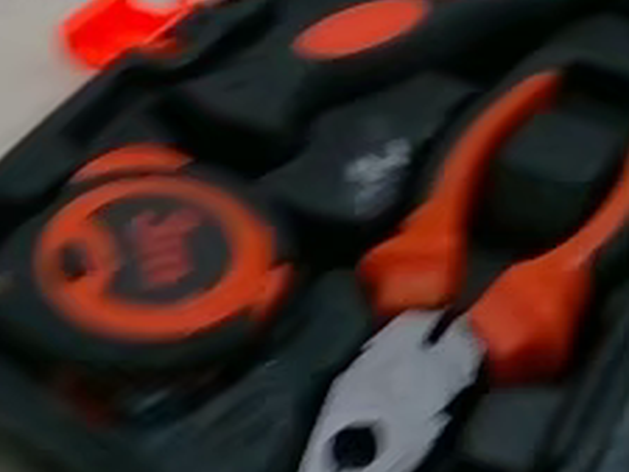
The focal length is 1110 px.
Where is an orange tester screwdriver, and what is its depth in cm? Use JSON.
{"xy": [387, 414], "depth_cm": 20.0}
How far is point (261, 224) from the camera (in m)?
0.240
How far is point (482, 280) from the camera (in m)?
0.232
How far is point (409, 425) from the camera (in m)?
0.197
